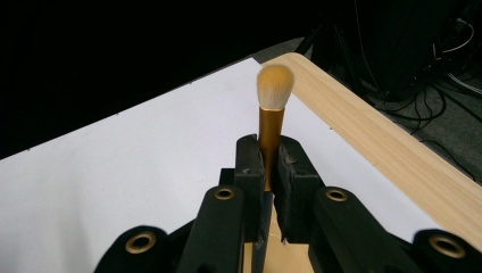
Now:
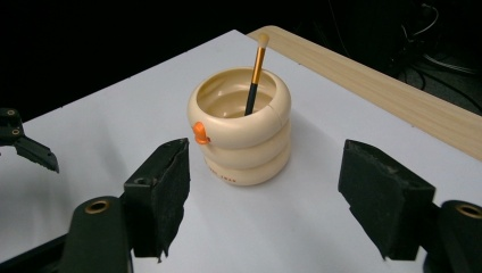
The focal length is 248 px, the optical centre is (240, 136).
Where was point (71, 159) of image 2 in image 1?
[26, 244]
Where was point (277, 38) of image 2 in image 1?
[303, 74]
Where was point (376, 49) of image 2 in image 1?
[400, 65]
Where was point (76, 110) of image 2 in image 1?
[45, 158]
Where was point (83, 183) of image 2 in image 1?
out of view
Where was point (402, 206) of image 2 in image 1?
on the gripper
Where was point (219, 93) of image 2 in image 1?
hidden
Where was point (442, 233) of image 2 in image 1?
on the gripper
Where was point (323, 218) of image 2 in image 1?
out of view
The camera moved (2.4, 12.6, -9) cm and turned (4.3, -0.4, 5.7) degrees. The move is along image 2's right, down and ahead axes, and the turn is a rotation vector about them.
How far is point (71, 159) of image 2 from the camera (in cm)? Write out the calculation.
Match in image 1: (26, 244)
Lens distortion: small
With the camera's turn undone = (26, 244) rotated by (-4.3, 0.4, -5.7) degrees = (34, 288)
Shift in y = 288 - 159 = 129 px
Pixels from centre = 288 - 136 = 152 px
Depth = (focal length * move down - pixels from centre * move ahead) / shift = (248 * 12.6 - 152 * (-9)) / 129 = (3124.8 - (-1368)) / 129 = 4492.8 / 129 = 34.8 cm
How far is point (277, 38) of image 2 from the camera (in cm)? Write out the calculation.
Match in image 1: (303, 74)
Lens distortion: small
With the camera's turn undone = (303, 74) rotated by (-4.3, 0.4, -5.7) degrees = (298, 87)
Shift in y = 87 - 38 = 49 px
Pixels from centre = 87 - 136 = -49 px
Depth = (focal length * move down - pixels from centre * move ahead) / shift = (248 * 12.6 - (-49) * (-9)) / 49 = (3124.8 - 441) / 49 = 2683.8 / 49 = 54.8 cm
